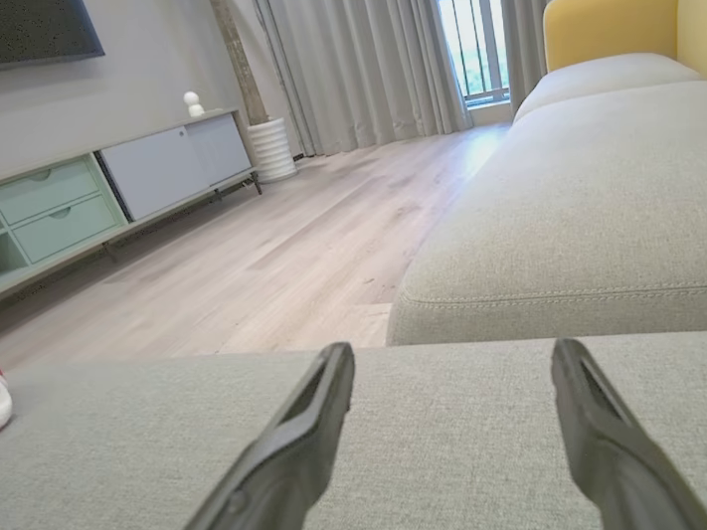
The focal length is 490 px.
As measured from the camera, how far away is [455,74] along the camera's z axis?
3466mm

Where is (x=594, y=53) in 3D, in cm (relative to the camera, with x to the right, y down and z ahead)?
(113.9, -101.7, 226.6)

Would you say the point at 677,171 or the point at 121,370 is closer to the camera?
the point at 121,370

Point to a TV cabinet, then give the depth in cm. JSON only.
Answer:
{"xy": [37, 199], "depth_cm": 206.7}

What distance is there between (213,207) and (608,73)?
2.293 meters

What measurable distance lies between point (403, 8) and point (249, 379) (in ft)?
11.735

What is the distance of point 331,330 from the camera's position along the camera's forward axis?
48.33 inches

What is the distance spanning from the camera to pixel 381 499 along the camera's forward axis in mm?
201

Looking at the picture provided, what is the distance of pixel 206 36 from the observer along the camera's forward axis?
3.368 metres

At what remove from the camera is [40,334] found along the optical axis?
1.831 meters

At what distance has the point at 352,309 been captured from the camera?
1304 millimetres

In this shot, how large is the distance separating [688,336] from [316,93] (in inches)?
153.58

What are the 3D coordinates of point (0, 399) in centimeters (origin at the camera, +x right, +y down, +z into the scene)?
(-26.9, 10.5, 41.6)

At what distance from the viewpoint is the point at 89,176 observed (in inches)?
88.60

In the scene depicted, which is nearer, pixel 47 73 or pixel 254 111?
pixel 47 73

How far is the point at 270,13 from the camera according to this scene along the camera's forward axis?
150.46 inches

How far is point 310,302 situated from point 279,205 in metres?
1.395

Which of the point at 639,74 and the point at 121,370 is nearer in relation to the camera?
the point at 121,370
